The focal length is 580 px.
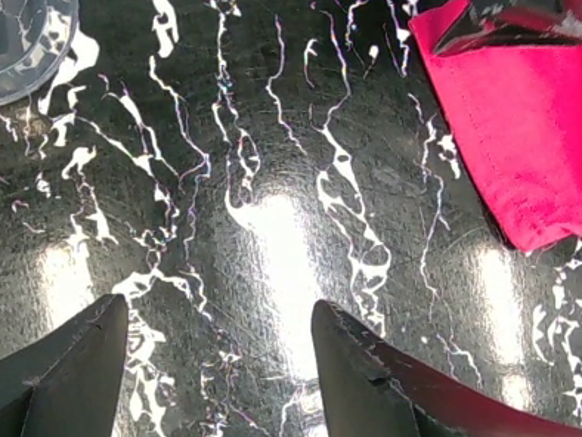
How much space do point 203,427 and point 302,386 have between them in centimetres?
6.3

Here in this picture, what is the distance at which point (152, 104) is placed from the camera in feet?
1.050

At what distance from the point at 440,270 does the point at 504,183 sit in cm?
6.5

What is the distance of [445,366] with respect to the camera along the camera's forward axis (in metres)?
0.364

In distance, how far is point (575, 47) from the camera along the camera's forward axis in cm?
36.4

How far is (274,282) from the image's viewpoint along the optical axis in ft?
1.108

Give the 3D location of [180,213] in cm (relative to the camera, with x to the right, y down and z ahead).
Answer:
(-6.3, -0.3, 32.4)

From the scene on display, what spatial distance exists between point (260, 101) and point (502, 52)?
0.496 feet

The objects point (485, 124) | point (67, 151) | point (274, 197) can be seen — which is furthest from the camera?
point (485, 124)

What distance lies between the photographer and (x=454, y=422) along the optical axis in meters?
0.074

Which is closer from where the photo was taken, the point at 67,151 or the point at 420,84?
the point at 67,151

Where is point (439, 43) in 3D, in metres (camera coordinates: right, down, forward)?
(0.082, -0.097, 0.334)

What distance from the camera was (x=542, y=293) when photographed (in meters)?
0.379

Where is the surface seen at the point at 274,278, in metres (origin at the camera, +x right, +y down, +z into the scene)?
(-0.011, 0.035, 0.338)

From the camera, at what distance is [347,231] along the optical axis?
34.8 centimetres

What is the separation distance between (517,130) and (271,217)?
0.160 m

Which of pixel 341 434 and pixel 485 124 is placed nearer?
pixel 341 434

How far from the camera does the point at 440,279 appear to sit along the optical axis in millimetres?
363

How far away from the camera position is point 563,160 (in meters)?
0.371

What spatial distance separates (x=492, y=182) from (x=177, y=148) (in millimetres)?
190

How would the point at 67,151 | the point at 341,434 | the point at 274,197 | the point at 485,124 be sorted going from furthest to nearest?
the point at 485,124, the point at 274,197, the point at 67,151, the point at 341,434

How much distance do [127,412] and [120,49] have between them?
8.11 inches
